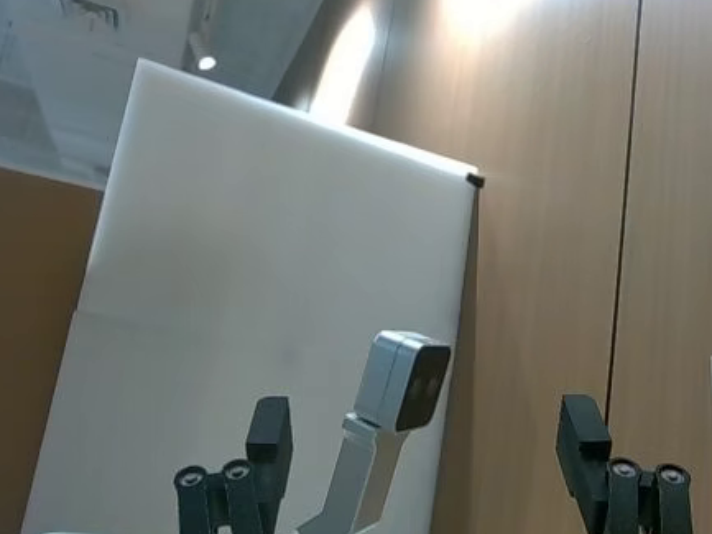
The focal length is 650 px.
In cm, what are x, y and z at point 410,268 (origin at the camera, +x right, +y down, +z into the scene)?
(7.8, 0.3, 92.2)

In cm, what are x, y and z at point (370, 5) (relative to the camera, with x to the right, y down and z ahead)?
(4.5, -77.0, 191.3)

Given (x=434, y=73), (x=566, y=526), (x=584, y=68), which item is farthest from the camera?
(x=434, y=73)

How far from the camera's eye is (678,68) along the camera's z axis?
2.031 ft

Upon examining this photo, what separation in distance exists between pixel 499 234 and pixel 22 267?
2.031ft

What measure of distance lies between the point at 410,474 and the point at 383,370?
66.0 centimetres

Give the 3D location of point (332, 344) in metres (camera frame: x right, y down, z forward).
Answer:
(-0.030, 0.104, 0.873)

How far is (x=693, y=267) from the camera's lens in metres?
0.56

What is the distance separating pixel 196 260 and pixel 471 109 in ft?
1.76

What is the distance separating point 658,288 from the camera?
59.3 cm

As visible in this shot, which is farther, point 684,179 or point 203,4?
point 203,4

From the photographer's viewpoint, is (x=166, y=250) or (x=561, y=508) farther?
(x=166, y=250)

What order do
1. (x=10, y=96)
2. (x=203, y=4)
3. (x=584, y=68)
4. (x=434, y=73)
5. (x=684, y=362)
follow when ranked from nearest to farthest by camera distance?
(x=684, y=362), (x=584, y=68), (x=434, y=73), (x=203, y=4), (x=10, y=96)

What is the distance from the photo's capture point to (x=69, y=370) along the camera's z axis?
0.77 metres

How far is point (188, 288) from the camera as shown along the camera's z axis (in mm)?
814

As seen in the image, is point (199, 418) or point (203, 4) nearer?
point (199, 418)

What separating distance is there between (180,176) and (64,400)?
30.0 centimetres

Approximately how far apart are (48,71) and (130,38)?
2.006ft

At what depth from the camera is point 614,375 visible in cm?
62.8

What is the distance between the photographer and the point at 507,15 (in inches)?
39.79

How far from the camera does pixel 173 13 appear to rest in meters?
3.19

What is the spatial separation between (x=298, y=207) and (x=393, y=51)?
87.3 centimetres

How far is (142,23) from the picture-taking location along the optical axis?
3268 mm
